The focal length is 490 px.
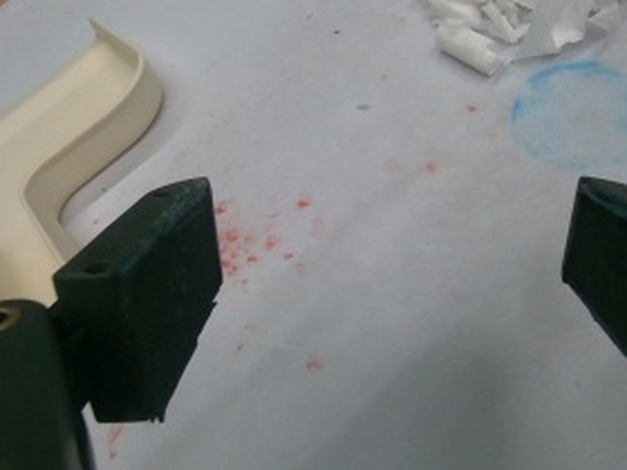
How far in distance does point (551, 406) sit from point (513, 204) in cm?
6.0

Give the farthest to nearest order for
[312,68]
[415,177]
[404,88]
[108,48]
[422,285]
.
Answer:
[108,48], [312,68], [404,88], [415,177], [422,285]

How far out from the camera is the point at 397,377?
0.415 ft

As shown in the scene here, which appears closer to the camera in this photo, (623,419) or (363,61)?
(623,419)

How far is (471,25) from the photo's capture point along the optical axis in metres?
0.19

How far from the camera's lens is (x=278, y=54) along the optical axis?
227 mm

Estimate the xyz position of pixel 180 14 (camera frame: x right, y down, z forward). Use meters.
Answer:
(-0.073, -0.123, 0.281)

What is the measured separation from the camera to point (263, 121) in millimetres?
203

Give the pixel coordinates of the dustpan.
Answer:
(14, 182)

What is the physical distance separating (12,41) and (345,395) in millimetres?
330

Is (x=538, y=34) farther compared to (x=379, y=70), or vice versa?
(x=379, y=70)

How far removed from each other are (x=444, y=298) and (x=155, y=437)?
9.0 centimetres

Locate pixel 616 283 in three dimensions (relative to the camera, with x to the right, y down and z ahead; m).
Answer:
(0.055, 0.009, 0.082)

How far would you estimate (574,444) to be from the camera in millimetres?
103

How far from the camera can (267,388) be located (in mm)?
138

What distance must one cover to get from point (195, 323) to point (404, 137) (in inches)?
4.22

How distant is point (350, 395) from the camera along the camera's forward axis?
0.13 meters

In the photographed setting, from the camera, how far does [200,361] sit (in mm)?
150
